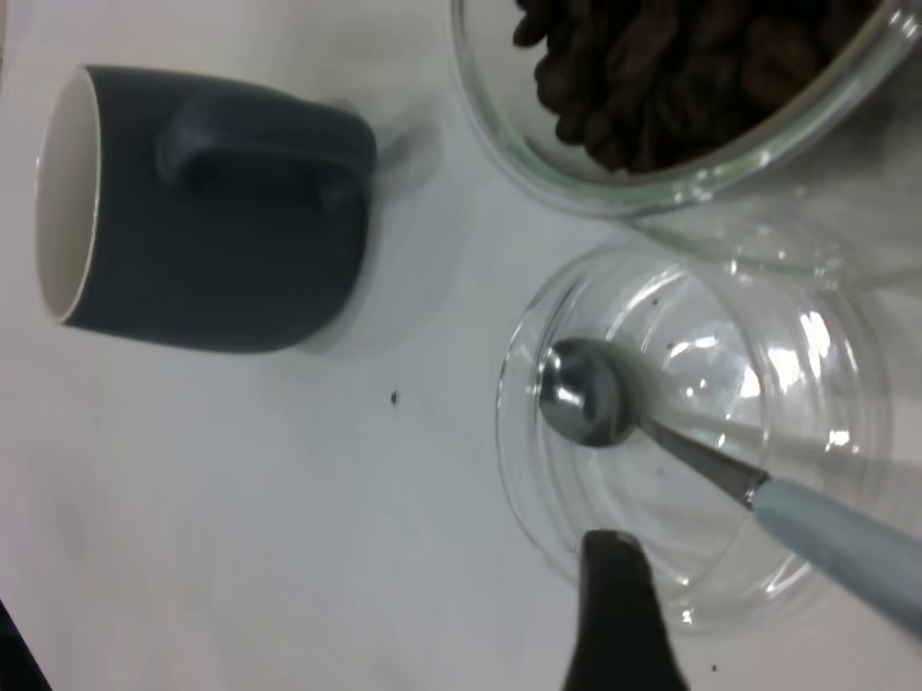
Which side of centre would the cup appear on in a copy of this photo wrongly mirrored left-to-right once, right or left? right
If I poke the cup on its right side, will it slide toward the centre of the photo? no
